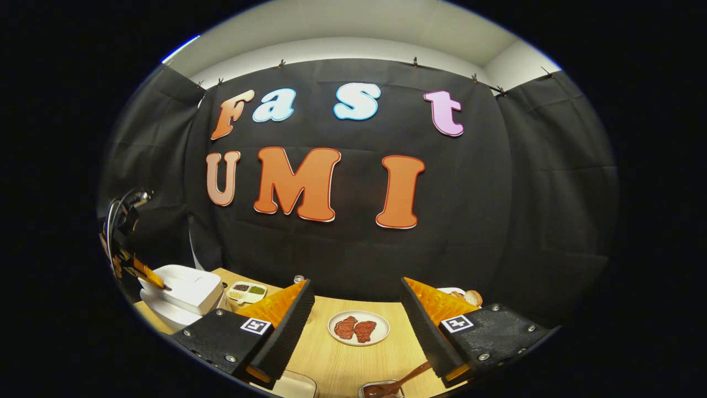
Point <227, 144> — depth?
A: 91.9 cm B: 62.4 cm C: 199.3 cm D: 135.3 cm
B: 62.4 cm
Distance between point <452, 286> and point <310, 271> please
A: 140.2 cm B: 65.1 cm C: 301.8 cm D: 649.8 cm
B: 65.1 cm
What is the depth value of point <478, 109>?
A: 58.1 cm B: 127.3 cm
A: 58.1 cm
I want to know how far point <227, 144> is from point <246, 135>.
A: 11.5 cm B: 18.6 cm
A: 11.5 cm
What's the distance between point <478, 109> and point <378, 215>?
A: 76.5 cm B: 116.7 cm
A: 76.5 cm
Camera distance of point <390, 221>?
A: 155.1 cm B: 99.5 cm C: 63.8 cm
C: 63.8 cm
